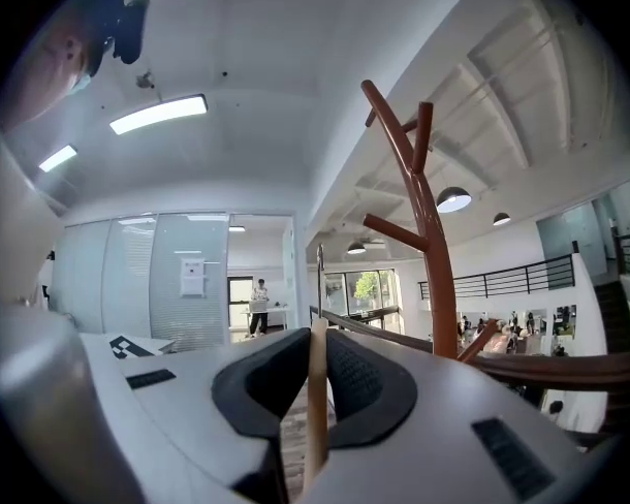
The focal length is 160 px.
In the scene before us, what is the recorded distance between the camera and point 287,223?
2644 millimetres

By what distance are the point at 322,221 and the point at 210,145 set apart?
7.794 feet

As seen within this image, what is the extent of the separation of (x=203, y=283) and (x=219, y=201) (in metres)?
1.226

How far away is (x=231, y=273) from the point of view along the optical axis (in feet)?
14.639

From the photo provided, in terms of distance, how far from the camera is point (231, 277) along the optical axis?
187.38 inches

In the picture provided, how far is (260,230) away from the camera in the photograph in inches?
179.64

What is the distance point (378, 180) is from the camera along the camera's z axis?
129.29 inches

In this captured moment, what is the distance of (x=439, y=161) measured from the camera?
2.685 m

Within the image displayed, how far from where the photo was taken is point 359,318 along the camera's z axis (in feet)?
18.486

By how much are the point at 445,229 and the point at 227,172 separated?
21.518 feet

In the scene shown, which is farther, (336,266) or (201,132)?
(336,266)

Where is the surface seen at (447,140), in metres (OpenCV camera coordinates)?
(2.615, -2.217, 2.113)

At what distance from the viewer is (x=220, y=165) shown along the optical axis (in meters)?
2.255

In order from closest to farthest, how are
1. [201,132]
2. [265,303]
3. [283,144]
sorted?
[201,132], [283,144], [265,303]

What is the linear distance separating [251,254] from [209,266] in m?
2.732

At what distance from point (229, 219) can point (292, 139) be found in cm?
171.6

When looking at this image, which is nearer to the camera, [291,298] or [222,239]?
[222,239]

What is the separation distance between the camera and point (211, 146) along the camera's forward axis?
2143 mm

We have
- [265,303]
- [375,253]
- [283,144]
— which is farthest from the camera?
[375,253]

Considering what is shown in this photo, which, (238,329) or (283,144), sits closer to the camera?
(283,144)

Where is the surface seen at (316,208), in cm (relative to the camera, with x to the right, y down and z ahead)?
(1.9, -55.8, 193.6)

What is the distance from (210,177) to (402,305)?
7.469m

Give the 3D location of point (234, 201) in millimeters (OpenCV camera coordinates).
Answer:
(-1228, -768, 2191)
